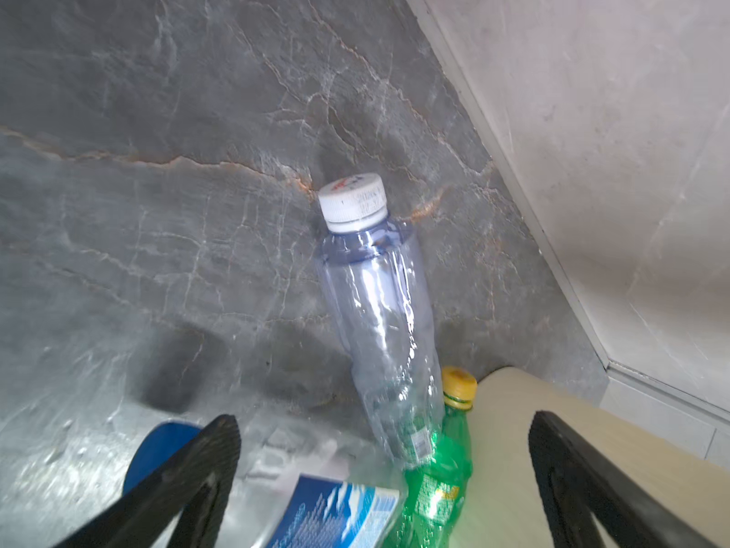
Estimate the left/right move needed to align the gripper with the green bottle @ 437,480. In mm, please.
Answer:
It's 38 mm to the right.
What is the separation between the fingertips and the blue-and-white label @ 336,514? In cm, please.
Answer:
Distance is 10.0 cm.
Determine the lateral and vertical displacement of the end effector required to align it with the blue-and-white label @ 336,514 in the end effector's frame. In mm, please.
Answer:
You'd move 25 mm to the left and 93 mm down.
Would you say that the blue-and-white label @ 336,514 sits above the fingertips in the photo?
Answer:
No.
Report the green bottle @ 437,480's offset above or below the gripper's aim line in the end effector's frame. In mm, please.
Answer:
The gripper's vertical error to the green bottle @ 437,480, expressed in its own frame, is 145 mm down.
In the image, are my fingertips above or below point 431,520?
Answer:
In the image, the fingertips are above point 431,520.
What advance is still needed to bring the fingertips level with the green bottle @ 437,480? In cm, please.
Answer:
6.9 cm along the approach axis.
